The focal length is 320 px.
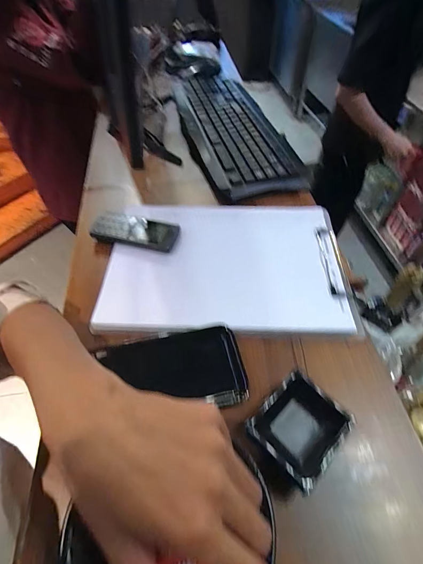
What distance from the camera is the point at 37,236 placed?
214.8 centimetres

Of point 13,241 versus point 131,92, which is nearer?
point 131,92

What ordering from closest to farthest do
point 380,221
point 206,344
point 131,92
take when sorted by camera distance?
point 206,344 → point 131,92 → point 380,221

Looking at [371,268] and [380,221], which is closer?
[380,221]

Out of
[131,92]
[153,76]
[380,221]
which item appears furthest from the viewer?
[380,221]

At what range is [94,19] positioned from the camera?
2.293ft

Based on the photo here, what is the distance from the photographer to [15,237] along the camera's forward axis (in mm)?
2101

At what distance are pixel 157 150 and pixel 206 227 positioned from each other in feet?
0.797

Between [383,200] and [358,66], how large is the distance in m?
1.072

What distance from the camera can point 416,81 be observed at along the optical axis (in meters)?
1.810

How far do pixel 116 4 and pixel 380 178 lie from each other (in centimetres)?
167.6

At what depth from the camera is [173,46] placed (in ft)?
2.829

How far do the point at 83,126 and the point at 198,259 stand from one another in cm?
68.3

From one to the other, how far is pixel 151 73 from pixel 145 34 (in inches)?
6.37

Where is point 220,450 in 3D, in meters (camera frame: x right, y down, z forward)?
(0.005, 0.096, 0.182)

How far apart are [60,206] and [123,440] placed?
107.2cm

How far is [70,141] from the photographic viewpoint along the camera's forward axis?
2.959ft

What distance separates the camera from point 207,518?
0.155 m

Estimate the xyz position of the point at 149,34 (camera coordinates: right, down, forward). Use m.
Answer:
(-0.163, -0.648, 0.838)

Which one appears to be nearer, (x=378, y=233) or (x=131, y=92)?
(x=131, y=92)

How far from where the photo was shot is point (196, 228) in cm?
45.0

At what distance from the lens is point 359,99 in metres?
1.001

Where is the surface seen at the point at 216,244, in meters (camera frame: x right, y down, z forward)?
(0.006, -0.052, 0.442)
